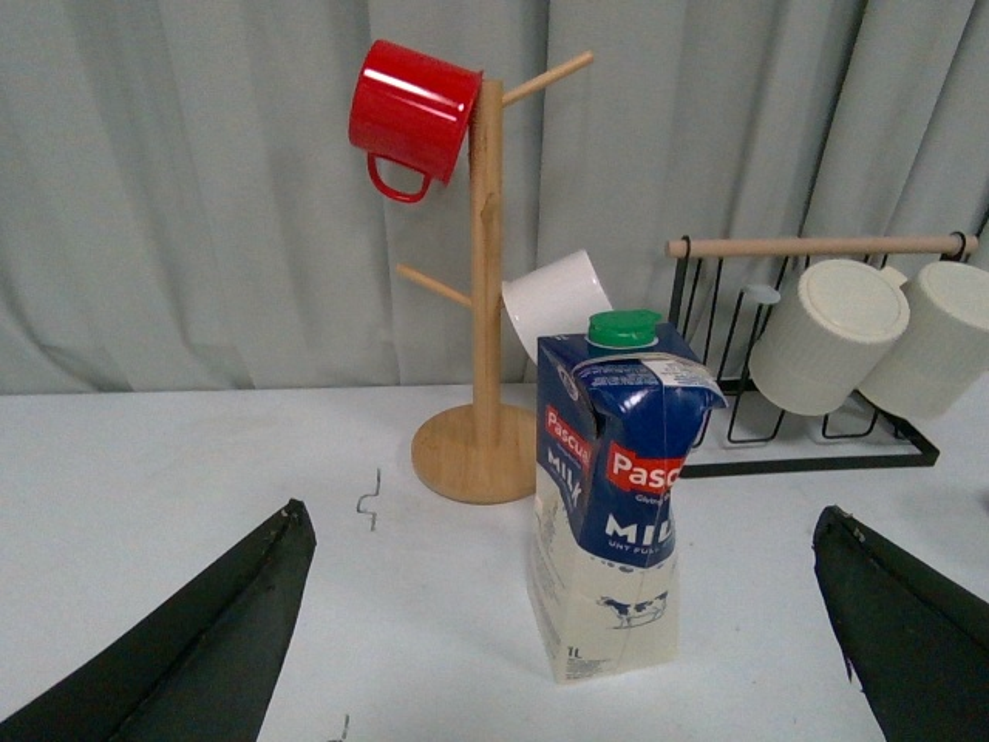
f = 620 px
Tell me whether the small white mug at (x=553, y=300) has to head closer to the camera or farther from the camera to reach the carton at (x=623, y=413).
closer
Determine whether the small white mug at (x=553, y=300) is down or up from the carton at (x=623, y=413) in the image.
up
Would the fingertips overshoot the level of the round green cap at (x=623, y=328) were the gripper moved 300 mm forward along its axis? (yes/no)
yes
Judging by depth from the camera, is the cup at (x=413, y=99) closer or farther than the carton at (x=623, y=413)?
farther
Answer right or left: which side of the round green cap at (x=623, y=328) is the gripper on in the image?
left
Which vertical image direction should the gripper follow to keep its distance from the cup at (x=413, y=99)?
down
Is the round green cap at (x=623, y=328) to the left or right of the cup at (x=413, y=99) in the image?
right
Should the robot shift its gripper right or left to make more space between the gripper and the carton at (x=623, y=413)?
left
